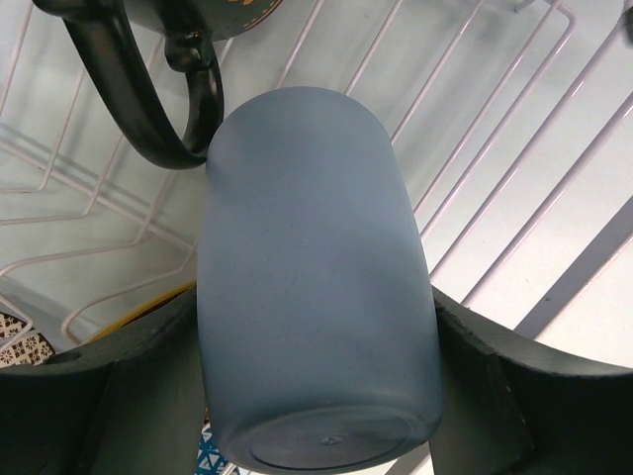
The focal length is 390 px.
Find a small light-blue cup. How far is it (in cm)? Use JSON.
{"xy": [308, 278], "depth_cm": 8.6}
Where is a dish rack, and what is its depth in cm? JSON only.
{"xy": [514, 130], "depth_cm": 20.1}
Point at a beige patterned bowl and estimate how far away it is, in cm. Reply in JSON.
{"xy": [20, 348], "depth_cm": 26.0}
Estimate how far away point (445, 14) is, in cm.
18.6
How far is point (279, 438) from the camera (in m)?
0.084
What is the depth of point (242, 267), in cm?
9.0
